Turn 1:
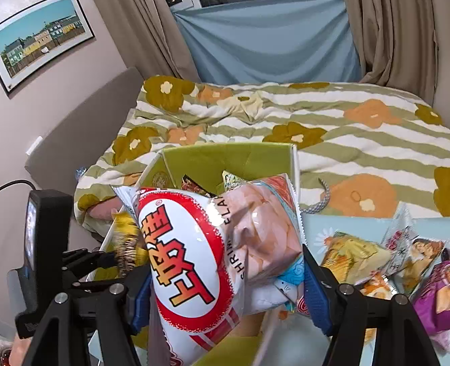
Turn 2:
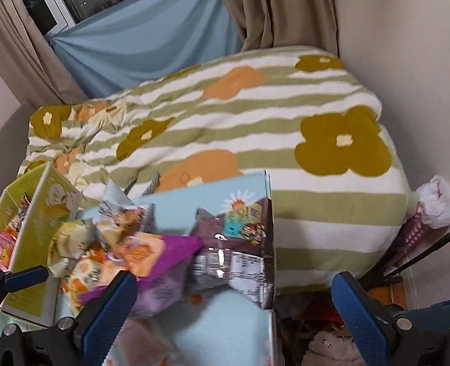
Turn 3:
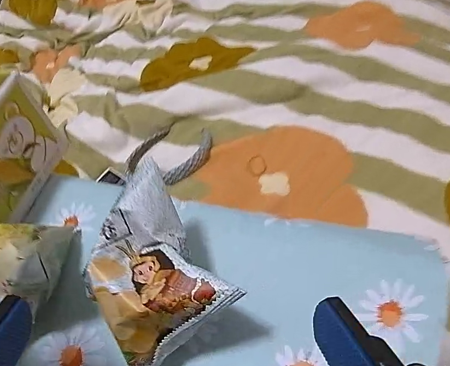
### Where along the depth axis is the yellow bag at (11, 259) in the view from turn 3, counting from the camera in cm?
19.4 cm

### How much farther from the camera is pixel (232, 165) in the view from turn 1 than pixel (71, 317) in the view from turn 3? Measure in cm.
11.6 cm

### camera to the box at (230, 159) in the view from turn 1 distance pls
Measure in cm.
35.2 cm

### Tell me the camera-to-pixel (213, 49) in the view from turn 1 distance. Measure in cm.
128.0 cm

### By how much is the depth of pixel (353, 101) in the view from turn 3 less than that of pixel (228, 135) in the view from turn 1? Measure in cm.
32.9 cm

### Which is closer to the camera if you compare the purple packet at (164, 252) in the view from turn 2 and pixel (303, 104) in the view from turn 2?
the purple packet at (164, 252) in the view from turn 2

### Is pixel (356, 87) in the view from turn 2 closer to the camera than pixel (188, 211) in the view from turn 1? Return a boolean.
false

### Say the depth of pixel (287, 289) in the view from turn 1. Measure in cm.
9.4 cm

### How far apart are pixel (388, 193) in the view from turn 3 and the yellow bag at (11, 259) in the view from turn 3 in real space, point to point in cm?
47.8 cm

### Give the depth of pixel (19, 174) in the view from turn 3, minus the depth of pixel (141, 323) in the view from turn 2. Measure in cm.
7.2 cm

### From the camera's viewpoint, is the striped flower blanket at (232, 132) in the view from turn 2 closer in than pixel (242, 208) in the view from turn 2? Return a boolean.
false

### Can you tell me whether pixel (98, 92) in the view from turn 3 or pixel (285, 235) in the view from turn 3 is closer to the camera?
pixel (285, 235) in the view from turn 3

